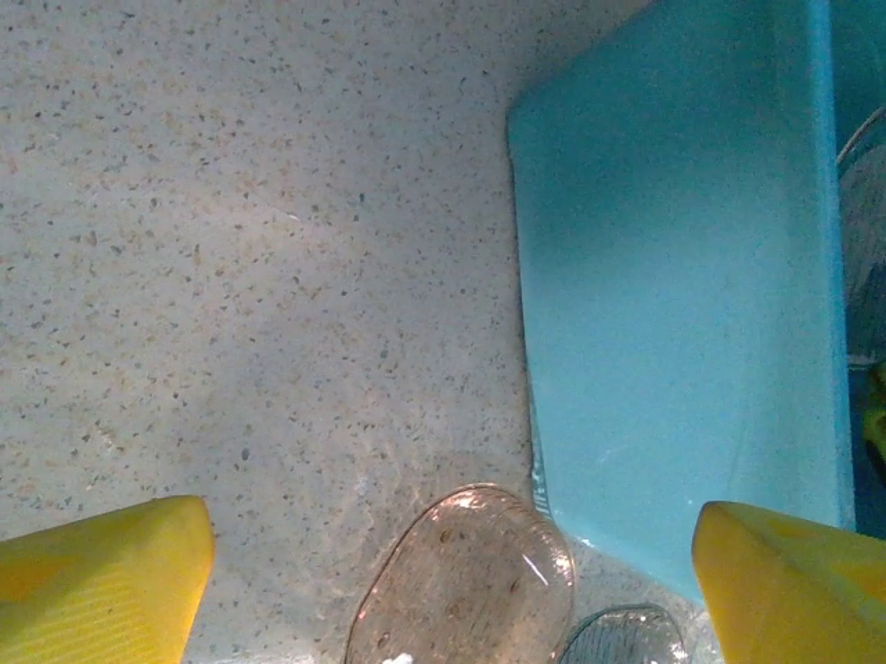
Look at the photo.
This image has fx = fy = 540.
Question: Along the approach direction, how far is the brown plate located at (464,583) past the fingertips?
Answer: 14.5 centimeters.

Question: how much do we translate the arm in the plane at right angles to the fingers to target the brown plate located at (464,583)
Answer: 0.9 centimeters to the right, then 20.1 centimeters down.

